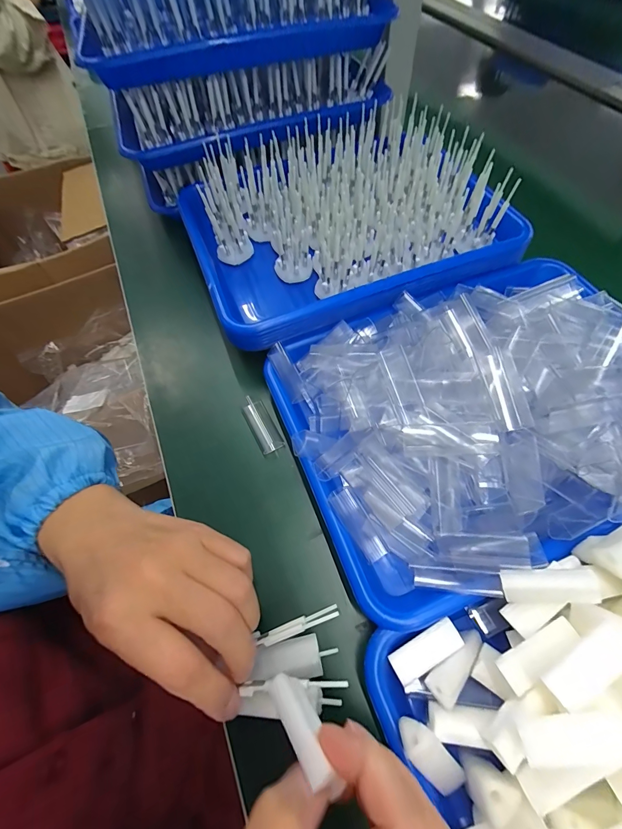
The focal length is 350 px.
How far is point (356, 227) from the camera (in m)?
0.34
